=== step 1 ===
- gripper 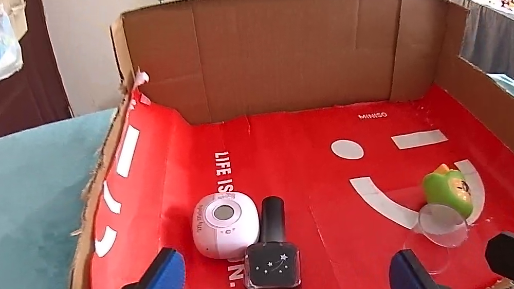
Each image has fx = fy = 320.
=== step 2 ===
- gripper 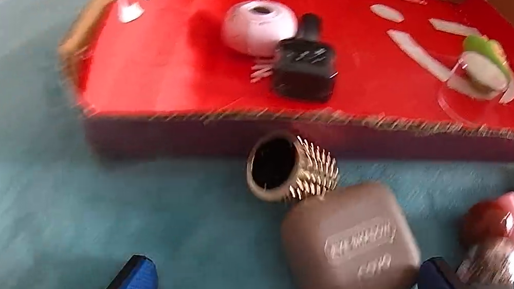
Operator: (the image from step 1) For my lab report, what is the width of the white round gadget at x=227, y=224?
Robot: 4.6 centimeters.
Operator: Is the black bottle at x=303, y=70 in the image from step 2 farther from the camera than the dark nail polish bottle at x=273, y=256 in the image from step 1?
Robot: No.
